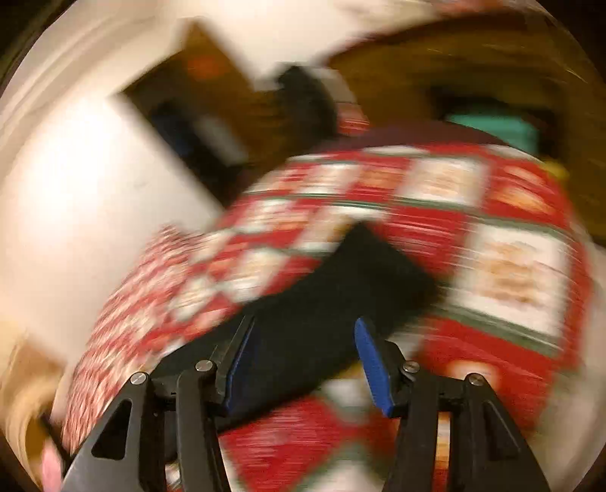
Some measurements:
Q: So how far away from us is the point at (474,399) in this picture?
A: Relative to the camera, the point at (474,399) sits at a depth of 5.3 centimeters.
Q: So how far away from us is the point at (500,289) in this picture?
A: Relative to the camera, the point at (500,289) sits at a depth of 12.0 centimeters.
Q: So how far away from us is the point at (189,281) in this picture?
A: Relative to the camera, the point at (189,281) sits at a depth of 40.8 centimeters.
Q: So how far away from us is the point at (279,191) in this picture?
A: Relative to the camera, the point at (279,191) sits at a depth of 45.0 centimeters.
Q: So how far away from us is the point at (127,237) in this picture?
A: Relative to the camera, the point at (127,237) sits at a depth of 191.8 centimeters.
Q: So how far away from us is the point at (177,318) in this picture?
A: Relative to the camera, the point at (177,318) sits at a depth of 34.5 centimeters.
